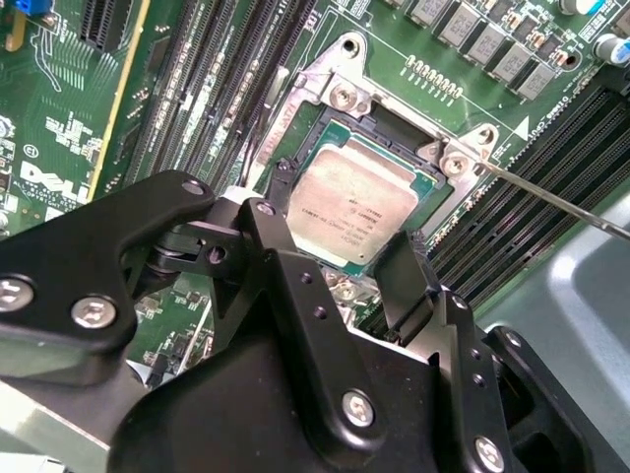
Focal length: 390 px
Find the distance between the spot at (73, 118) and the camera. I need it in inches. Its depth is about 5.3 inches.
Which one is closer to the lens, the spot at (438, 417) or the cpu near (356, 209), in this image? Closer: the spot at (438, 417)
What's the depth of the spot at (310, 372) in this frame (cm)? I'd estimate 6.6 centimeters.
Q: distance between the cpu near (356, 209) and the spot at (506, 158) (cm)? Around 5.7 centimeters, point to point.
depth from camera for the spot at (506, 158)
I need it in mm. Roughly 140 millimeters from the viewpoint.
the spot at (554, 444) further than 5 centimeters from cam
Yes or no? yes
